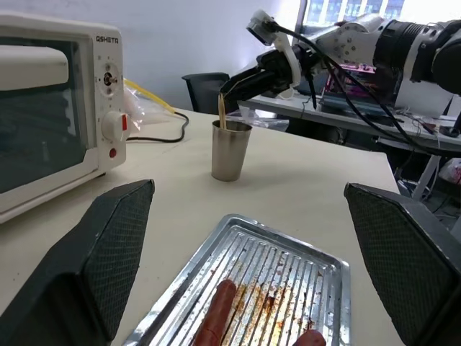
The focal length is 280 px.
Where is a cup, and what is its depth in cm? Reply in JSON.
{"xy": [231, 140], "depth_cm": 40.8}
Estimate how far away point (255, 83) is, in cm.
40.6
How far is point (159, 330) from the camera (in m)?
0.201
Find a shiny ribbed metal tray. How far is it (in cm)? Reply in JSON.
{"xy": [293, 287], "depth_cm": 25.5}
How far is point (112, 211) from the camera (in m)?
0.069
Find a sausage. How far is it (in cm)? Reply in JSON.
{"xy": [209, 335], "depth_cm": 19.7}
